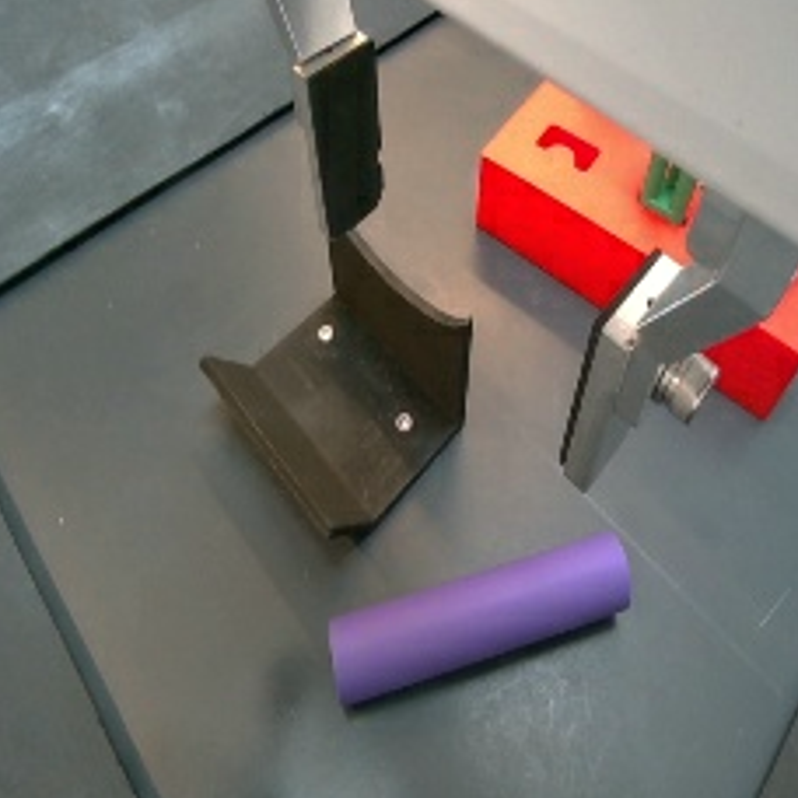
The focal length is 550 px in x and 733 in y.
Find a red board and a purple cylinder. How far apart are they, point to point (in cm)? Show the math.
Red board: pixel (561, 183), depth ≈ 37.4 cm
Purple cylinder: pixel (383, 649), depth ≈ 25.6 cm
Difference in the image plane ≈ 23.2 cm
Depth difference = 37.4 - 25.6 = 11.8 cm
Distance = √(difference in the image plane² + depth difference²) = √(23.2² + 11.8²) = 26.0 cm
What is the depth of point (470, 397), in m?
0.357
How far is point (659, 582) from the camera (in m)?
0.303
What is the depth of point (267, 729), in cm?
26.8
